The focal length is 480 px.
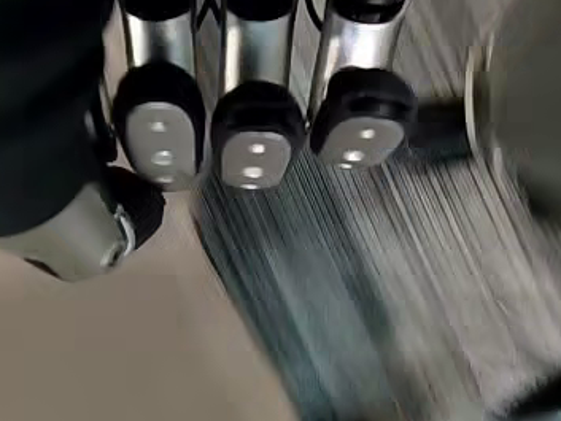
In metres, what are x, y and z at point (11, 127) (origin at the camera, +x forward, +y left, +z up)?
(0.060, 0.035, 0.011)

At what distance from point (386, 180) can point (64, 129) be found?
54.1 centimetres

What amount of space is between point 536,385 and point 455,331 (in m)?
0.102

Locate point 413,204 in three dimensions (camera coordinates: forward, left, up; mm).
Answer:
(582, -151, 6)

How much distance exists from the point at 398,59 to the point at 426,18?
0.156ft

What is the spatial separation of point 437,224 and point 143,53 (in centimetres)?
52.9

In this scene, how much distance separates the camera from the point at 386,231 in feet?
1.936

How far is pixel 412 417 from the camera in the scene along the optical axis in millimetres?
596

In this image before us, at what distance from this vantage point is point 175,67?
3.69 inches

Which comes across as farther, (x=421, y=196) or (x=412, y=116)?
(x=421, y=196)

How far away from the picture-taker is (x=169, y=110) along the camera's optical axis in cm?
8.9

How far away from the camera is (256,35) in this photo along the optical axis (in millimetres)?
100

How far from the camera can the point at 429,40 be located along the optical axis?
55.4cm

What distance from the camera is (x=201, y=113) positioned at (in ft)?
0.311

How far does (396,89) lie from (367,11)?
0.018 m

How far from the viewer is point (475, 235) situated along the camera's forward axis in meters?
0.571

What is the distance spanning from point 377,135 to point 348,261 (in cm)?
50.8

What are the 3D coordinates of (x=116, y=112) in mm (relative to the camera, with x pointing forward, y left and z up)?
(90, 31, 19)

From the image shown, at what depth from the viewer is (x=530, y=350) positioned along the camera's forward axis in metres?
0.572
